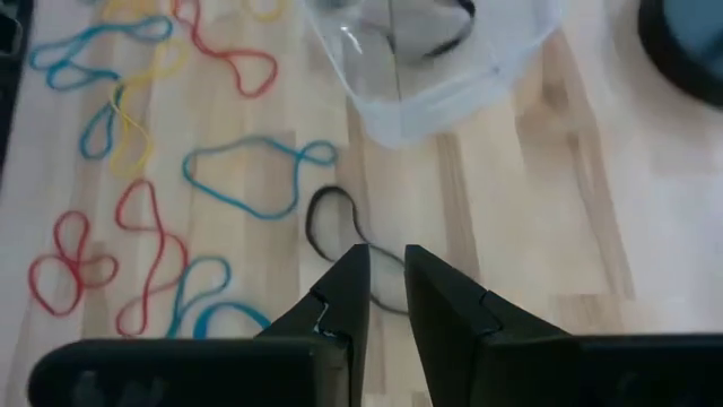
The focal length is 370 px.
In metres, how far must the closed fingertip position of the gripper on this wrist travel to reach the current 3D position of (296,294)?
0.18

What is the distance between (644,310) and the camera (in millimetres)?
242

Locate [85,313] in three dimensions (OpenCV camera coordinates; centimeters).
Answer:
(-21.6, 8.9, 28.8)

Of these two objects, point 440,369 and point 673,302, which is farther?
point 673,302

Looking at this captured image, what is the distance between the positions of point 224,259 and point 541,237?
23.7 cm

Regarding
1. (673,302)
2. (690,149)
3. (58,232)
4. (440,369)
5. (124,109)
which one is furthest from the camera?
(124,109)

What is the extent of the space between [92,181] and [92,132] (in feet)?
0.16

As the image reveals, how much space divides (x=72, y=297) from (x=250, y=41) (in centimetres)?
26.2

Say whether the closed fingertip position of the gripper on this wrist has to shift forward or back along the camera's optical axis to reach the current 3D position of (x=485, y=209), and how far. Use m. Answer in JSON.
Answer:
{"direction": "forward", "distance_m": 0.163}

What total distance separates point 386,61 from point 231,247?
197mm

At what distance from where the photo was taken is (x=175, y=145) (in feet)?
1.04

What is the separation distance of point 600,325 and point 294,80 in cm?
29.6

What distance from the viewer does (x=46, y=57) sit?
35.8cm

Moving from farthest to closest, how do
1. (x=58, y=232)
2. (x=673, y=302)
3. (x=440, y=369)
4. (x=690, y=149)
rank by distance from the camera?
(x=58, y=232) > (x=690, y=149) > (x=673, y=302) > (x=440, y=369)

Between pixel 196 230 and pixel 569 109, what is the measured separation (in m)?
0.31

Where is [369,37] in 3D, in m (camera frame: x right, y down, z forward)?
(0.009, -0.139, 0.315)

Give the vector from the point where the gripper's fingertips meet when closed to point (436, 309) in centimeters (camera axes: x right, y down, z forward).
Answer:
(0.6, 0.5, -2.9)

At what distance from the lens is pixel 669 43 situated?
265mm

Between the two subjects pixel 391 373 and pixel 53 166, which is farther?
pixel 53 166

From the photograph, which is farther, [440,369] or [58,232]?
[58,232]

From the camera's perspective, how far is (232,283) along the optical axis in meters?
0.28

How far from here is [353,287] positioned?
0.08 m

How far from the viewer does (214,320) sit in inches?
10.82

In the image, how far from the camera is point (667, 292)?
0.24 meters

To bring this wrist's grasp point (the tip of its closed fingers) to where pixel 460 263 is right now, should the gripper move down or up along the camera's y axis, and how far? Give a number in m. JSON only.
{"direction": "down", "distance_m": 0.027}

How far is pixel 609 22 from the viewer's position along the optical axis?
0.30 meters

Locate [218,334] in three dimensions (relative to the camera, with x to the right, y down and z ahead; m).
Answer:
(-0.104, 0.099, 0.272)
